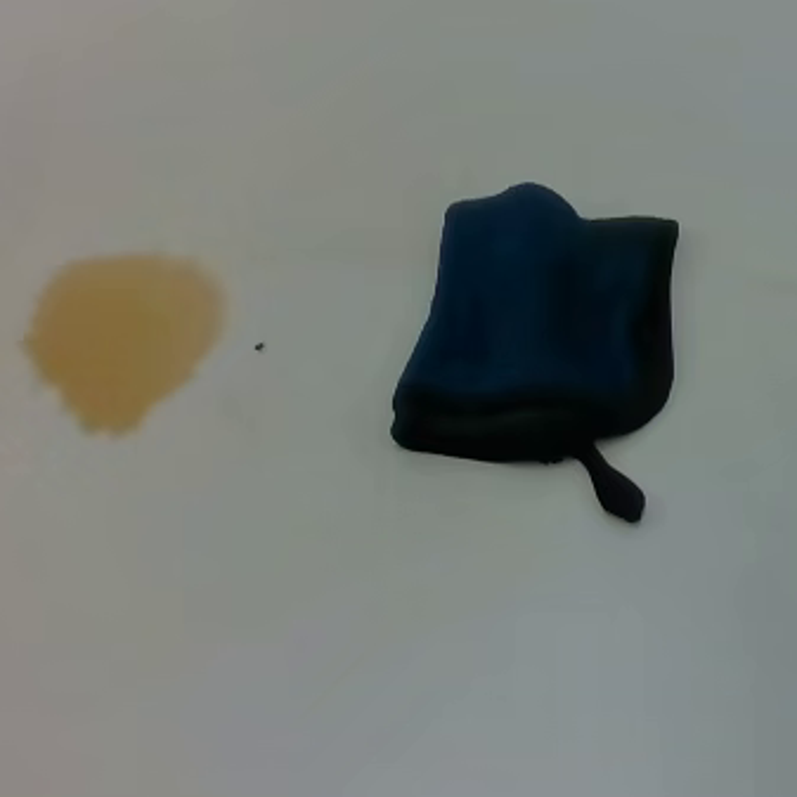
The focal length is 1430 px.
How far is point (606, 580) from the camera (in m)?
0.52
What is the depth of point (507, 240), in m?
0.59
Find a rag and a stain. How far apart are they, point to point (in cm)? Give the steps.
Rag: pixel (538, 332), depth ~ 56.6 cm
Stain: pixel (124, 339), depth ~ 60.4 cm
Difference across the image ~ 17.4 cm
Depth difference = 60.4 - 56.6 = 3.8 cm
Straight-line distance = sqrt(difference across the image**2 + depth difference**2) = sqrt(17.4**2 + 3.8**2) = 17.8 cm
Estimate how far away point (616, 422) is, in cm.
55.1
